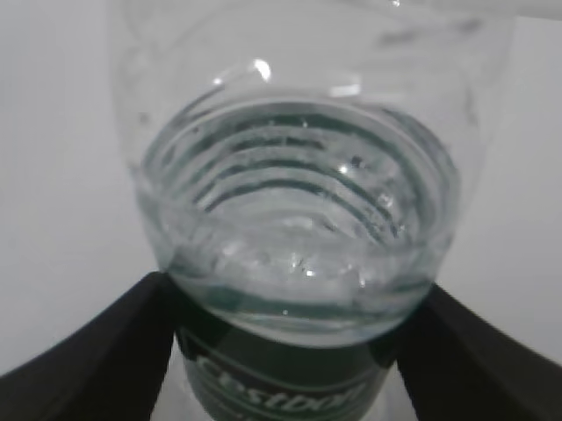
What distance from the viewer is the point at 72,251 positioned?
0.585ft

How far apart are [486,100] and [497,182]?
7.9 cm

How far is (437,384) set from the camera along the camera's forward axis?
91 mm

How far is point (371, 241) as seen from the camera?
0.603ft

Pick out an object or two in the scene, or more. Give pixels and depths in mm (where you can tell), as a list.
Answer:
- water [293,264]
- dark green label [281,386]: 79 mm

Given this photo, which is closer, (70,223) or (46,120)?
(70,223)

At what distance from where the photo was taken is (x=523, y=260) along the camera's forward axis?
17.8cm

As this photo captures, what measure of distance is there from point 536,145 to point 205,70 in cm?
20.5

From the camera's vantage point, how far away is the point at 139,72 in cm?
28.7

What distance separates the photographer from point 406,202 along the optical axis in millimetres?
203

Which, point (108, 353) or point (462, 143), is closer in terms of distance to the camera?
point (108, 353)

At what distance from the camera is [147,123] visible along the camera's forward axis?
245 mm

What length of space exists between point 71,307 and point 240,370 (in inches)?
4.18

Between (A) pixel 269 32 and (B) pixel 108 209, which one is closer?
(B) pixel 108 209

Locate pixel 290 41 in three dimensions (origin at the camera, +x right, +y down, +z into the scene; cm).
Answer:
(0.5, -11.5, 32.4)

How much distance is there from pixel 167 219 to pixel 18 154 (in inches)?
3.79

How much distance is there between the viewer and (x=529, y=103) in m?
0.264

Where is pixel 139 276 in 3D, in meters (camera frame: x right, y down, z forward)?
(-0.056, 0.032, 0.170)
